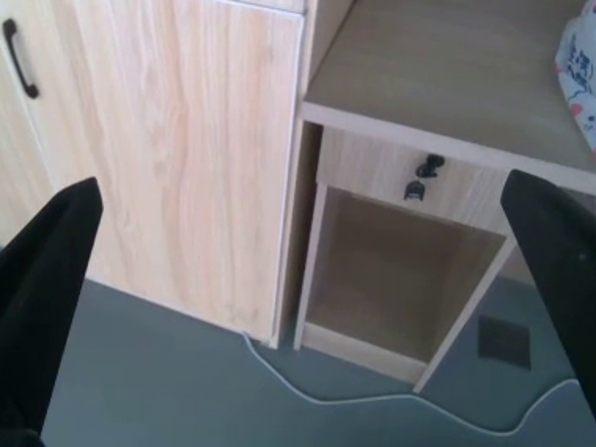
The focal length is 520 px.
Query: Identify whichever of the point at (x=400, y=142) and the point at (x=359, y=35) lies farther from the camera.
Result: point at (x=359, y=35)
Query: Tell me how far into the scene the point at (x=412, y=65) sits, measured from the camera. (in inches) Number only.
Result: 26.1
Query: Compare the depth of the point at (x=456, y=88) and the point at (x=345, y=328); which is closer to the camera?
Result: point at (x=456, y=88)
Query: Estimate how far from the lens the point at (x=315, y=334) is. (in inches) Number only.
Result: 40.7
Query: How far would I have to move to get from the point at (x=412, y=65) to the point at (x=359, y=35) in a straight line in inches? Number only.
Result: 3.4
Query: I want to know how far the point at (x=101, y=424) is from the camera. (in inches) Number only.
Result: 37.4
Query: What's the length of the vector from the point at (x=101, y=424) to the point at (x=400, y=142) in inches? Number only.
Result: 30.0
